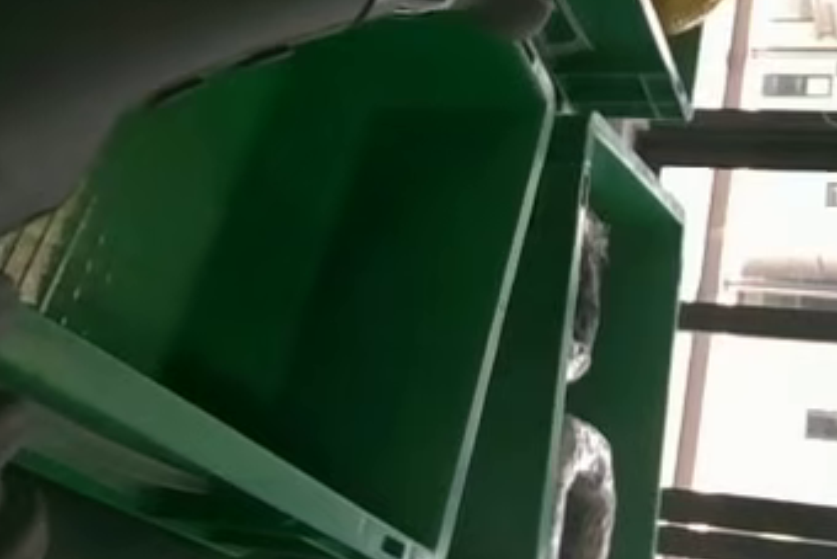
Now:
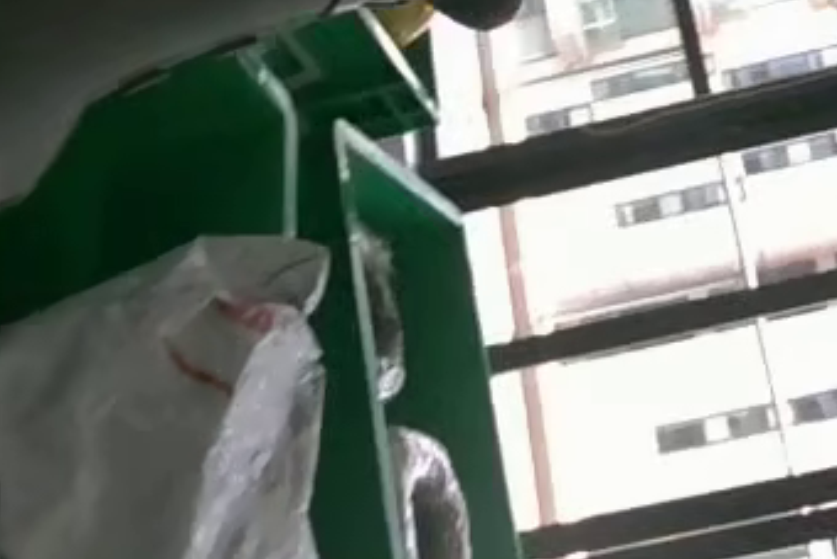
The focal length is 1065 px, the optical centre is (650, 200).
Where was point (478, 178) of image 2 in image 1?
[704, 142]
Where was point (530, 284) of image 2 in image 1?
[726, 249]
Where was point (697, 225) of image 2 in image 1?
out of view
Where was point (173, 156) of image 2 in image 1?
[433, 119]
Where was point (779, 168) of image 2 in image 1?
out of view
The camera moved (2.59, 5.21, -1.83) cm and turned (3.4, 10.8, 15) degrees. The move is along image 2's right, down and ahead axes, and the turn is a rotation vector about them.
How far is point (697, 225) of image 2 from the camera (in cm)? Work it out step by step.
Same point in image 1: out of view, so can't triangulate
Depth ≈ 188.6 cm
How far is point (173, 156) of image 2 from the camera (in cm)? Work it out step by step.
Same point in image 1: (433, 119)
Lens distortion: small
Corrected for the turn = (433, 119) rotated by (-3.4, -10.8, -15) degrees = (209, 268)
Parallax in y = 268 - 156 = 112 px
Pixels from centre = 268 - 200 = 68 px
Depth = (focal length × move down - pixels from centre × move ahead) / parallax = (1065 × 5.21 - 68 × (-1.83)) / 112 = (5548.65 - (-124.44)) / 112 = 5673.09 / 112 = 50.7 cm
